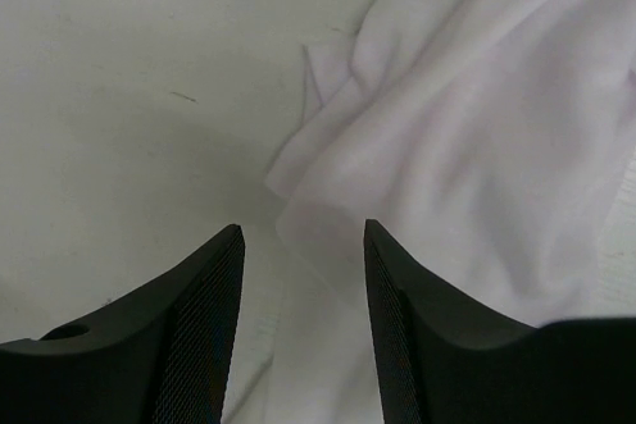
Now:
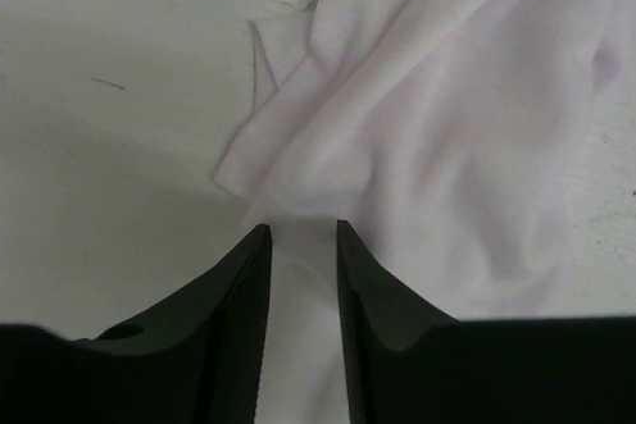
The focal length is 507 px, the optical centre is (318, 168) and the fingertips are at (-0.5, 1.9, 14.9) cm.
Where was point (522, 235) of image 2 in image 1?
[537, 253]
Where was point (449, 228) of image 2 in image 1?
[466, 240]
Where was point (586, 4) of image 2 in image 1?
[610, 32]
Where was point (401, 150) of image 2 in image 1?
[425, 163]
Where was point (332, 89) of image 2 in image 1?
[368, 106]
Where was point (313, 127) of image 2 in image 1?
[347, 140]
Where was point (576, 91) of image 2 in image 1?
[596, 116]
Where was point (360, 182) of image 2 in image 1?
[382, 191]
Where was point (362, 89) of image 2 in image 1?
[392, 107]
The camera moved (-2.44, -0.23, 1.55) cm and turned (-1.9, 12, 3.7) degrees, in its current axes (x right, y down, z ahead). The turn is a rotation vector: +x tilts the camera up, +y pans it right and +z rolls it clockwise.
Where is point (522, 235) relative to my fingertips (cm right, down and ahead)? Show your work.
In image 1: (537, 253)
Lens distortion: small
Without the rotation = (537, 253) rotated by (1.9, -12, -3.7) degrees = (423, 221)
Parallax in x = 423 − 522 = -99 px
Pixels from centre = 423 − 318 = 105 px
Depth = (focal length × move right − pixels from centre × move ahead) ÷ parallax = (507 × (-2.44) − 105 × 1.55) ÷ (-99) = (-1237.08 − 162.75) ÷ (-99) = -1399.83 ÷ (-99) = 14.1 cm
Right of the camera = (x − centre x) × depth ÷ focal length = (522 − 318) × 14.1 ÷ 507 = 5.7 cm
Down from the camera = (y − centre y) × depth ÷ focal length = (235 − 168) × 14.1 ÷ 507 = 1.9 cm
Offset = (right, down, depth) − fingertips = (5.7, 1.9, 14.1) − (-0.5, 1.9, 14.9) = (6.2, 0.0, -0.8) cm
Between the fingers? no
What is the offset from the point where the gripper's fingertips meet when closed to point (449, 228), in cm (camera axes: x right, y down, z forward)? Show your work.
In image 1: (466, 240)
Lens distortion: small
Without the rotation = (466, 240) rotated by (1.9, -12, -3.7) degrees = (359, 215)
Parallax in x = 359 − 449 = -90 px
Pixels from centre = 359 − 318 = 41 px
Depth = (focal length × move right − pixels from centre × move ahead) ÷ parallax = (507 × (-2.44) − 41 × 1.55) ÷ (-90) = (-1237.08 − 63.55) ÷ (-90) = -1300.63 ÷ (-90) = 14.5 cm
Right of the camera = (x − centre x) × depth ÷ focal length = (449 − 318) × 14.5 ÷ 507 = 3.7 cm
Down from the camera = (y − centre y) × depth ÷ focal length = (228 − 168) × 14.5 ÷ 507 = 1.7 cm
Offset = (right, down, depth) − fingertips = (3.7, 1.7, 14.5) − (-0.5, 1.9, 14.9) = (4.2, -0.2, -0.4) cm
Between the fingers? maybe
